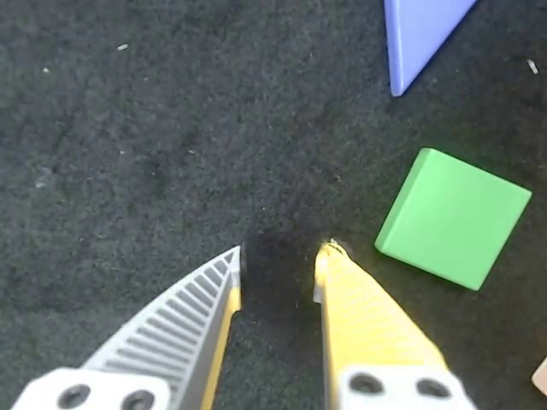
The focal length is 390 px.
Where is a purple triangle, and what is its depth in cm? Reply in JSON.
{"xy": [419, 25], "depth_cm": 12.4}
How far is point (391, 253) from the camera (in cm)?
13.6
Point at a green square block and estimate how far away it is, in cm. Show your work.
Location: (455, 213)
Edges: (398, 194), (503, 244)
Size in the image = √((503 - 398)² + (244 - 194)²) = 116 px
True size ≈ 3.9 cm
Distance from the camera = focal length × true size / size in the image = 390 × 3.9 / 116 = 13.1 cm
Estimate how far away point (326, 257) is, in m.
0.126
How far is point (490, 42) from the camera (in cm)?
12.8
